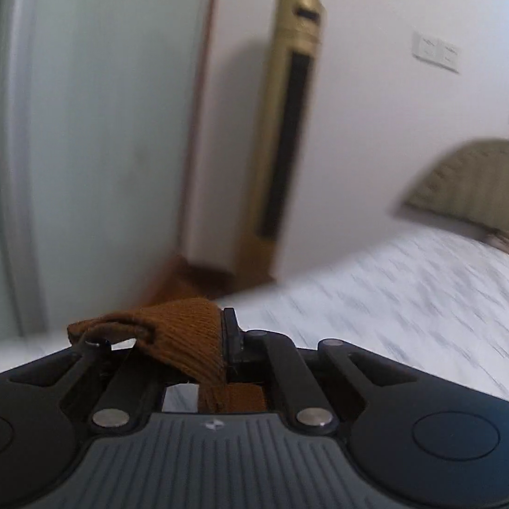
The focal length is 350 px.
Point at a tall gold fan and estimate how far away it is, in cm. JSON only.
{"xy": [287, 119], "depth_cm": 83.7}
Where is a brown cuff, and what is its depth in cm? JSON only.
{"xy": [185, 337], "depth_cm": 8.9}
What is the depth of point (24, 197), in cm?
42.5
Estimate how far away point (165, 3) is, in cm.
68.0
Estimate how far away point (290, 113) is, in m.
0.831
